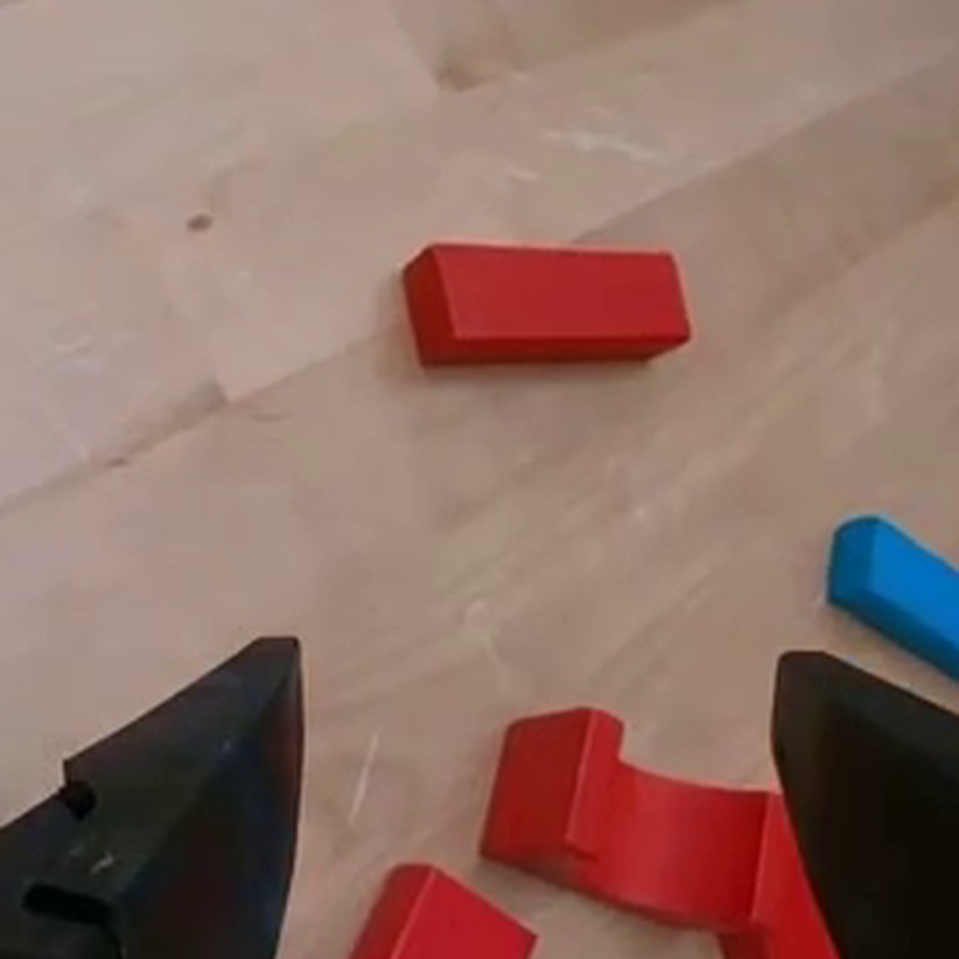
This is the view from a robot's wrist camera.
<question>If a tool must reach the red block near (x=509, y=302) from the side not facing the blue block near (x=897, y=586), is that right or left, from the camera's view?</question>
<answer>left</answer>
<question>If the blue block near (x=897, y=586) were knocked directly away from the red block near (x=509, y=302), would it slide toward the left or right edge of the picture?</question>
<answer>right</answer>
<question>If you swept your eyes up from the bottom edge of the picture, which of the blue block near (x=897, y=586) or the red block near (x=509, y=302) would you come to first?</question>
<answer>the blue block</answer>
<question>Which is safer from a crop that removes the bottom part of the photo, the blue block near (x=897, y=586) or the red block near (x=509, y=302)?</question>
<answer>the red block</answer>
